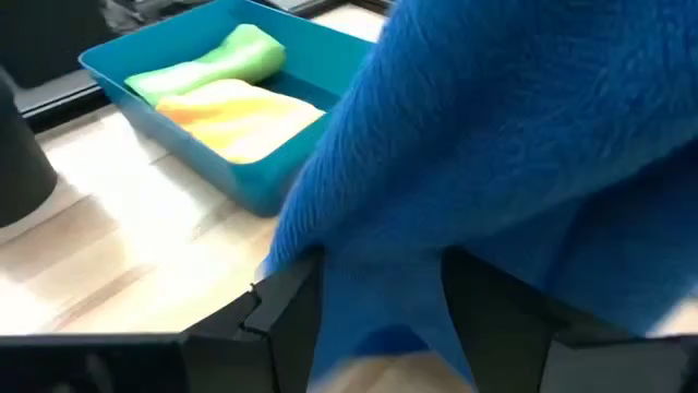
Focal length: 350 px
1. Point to a hanging blue cloth, then give the depth in metres. It may not be in the frame, in which case answer 'None'.
<524, 143>, 0.074m
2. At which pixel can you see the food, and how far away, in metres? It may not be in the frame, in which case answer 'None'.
None
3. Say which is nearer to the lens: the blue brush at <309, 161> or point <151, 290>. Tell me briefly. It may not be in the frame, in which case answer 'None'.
None
